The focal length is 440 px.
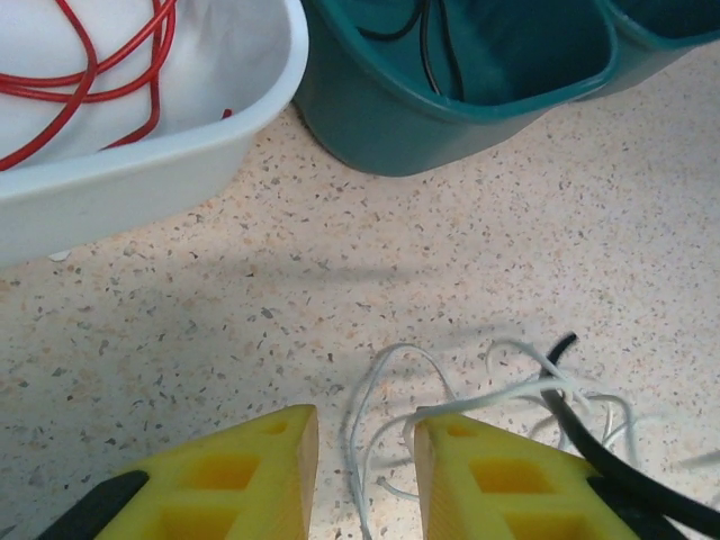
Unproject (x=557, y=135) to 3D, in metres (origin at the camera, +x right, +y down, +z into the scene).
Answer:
(0.126, -0.086, 0.279)

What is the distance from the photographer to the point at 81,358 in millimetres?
136

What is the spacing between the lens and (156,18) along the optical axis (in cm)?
16.6

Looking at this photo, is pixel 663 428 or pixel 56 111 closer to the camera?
pixel 56 111

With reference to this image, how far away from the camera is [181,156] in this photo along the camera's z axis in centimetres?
10.5

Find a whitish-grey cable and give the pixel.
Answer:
(395, 381)

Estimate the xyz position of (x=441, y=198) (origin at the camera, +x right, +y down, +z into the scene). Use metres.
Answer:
(0.041, -0.035, 0.220)

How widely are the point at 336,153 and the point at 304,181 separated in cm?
1.9

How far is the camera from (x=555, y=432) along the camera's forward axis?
19.7 centimetres

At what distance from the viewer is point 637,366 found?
0.764 ft

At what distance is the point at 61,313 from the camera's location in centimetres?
13.8

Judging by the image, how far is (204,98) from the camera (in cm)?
18.0

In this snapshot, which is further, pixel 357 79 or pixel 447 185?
pixel 447 185

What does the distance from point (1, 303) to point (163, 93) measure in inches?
3.80

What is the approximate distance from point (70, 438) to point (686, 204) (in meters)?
0.38

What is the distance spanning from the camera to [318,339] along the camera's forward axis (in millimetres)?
169

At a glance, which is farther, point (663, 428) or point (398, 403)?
point (663, 428)

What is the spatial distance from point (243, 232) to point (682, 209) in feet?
1.00
